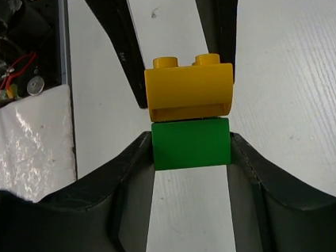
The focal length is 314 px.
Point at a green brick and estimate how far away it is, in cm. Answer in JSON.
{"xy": [192, 143], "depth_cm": 12.5}
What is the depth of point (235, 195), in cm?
11.4
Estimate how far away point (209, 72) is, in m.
0.113
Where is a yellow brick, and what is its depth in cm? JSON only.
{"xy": [189, 89], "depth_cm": 11.4}
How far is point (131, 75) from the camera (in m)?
0.128
